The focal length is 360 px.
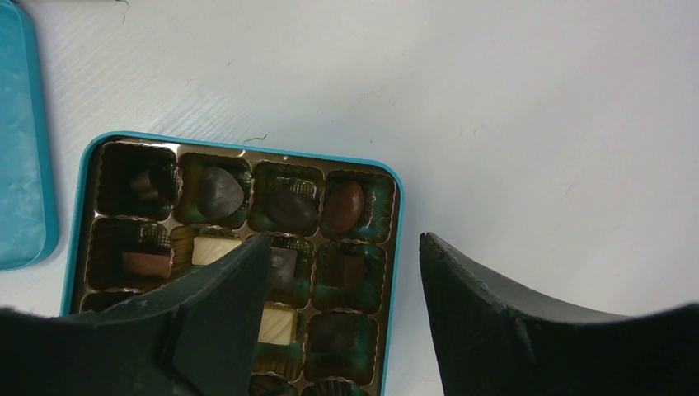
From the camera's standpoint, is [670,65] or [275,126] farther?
[670,65]

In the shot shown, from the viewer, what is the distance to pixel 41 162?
0.797ft

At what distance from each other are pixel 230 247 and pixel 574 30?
1.002 feet

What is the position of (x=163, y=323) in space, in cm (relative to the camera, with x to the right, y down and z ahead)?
(-3.3, 2.2, 6.4)

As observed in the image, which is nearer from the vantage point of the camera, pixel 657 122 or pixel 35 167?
pixel 35 167

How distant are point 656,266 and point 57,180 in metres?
0.453

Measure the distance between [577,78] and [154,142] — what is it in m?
0.305

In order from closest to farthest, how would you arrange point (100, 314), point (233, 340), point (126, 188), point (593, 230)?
1. point (100, 314)
2. point (233, 340)
3. point (126, 188)
4. point (593, 230)

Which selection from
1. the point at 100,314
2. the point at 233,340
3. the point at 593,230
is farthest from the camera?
the point at 593,230

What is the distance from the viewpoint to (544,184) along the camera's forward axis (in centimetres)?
27.4

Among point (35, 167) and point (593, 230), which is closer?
point (35, 167)

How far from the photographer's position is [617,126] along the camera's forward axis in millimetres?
279

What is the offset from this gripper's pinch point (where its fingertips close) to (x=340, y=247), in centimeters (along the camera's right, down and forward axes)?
(-0.3, 1.3, 6.8)

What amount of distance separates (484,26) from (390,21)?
7.3 cm

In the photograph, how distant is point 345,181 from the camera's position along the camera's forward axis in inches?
8.71

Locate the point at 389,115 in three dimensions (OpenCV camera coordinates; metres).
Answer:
(0.031, -0.063, 0.265)

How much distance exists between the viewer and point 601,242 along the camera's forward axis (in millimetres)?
277

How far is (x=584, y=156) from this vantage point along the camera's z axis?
0.907ft

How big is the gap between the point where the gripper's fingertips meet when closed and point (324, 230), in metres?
0.068

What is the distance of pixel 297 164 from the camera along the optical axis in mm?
207

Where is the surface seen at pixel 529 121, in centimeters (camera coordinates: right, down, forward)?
(14.0, -6.0, 27.3)

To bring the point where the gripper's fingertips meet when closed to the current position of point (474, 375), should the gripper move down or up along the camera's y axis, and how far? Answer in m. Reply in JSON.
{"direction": "down", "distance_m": 0.026}

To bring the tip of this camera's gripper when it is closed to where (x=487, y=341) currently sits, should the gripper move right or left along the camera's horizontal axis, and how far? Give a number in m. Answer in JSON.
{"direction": "right", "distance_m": 0.032}

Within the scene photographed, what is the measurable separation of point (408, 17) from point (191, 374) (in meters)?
0.271

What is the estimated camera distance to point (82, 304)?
195 mm

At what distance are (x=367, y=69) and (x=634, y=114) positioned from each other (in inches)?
8.49

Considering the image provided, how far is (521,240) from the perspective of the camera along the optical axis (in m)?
0.271
